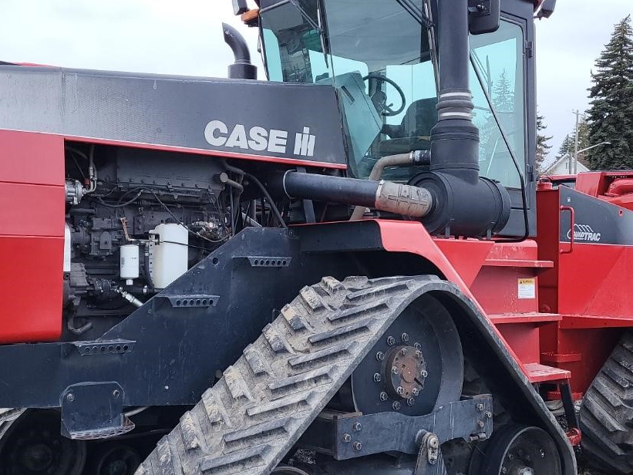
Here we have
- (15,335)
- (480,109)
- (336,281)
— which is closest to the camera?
(15,335)

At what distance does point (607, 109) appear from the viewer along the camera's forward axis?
42.8 meters

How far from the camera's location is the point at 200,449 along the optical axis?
3352 millimetres

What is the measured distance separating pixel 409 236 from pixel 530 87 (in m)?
1.99

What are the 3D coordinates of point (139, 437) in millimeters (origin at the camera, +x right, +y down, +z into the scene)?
(-1062, 1202, 5274)

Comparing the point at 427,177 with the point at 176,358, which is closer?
the point at 176,358

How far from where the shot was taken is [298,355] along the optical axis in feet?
11.9

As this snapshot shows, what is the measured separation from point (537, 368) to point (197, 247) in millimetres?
2050

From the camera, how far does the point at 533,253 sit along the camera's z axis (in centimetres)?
541

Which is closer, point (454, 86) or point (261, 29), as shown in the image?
point (454, 86)

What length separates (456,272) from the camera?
4508 mm

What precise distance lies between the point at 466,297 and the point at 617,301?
237 cm

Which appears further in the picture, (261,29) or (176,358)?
(261,29)

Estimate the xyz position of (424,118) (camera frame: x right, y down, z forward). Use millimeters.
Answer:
(594, -656, 4862)

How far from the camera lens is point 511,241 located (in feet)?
17.7

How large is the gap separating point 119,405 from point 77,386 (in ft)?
0.66

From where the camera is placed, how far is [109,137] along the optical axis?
3.69 meters

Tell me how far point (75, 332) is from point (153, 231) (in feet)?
1.83

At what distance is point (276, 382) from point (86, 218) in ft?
3.59

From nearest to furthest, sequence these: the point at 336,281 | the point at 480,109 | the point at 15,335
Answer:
the point at 15,335, the point at 336,281, the point at 480,109

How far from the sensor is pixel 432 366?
4242mm

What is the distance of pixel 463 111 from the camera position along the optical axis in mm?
4493

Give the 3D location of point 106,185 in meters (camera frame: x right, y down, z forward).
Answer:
(-0.91, -0.23, 3.81)
